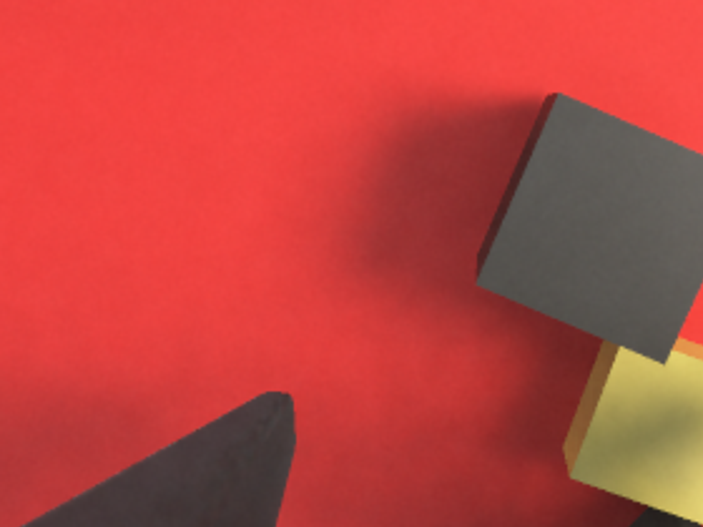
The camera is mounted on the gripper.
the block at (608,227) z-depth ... 0.143 m
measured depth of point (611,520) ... 0.181 m
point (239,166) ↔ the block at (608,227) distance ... 0.068 m
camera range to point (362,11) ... 0.173 m
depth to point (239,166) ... 0.180 m
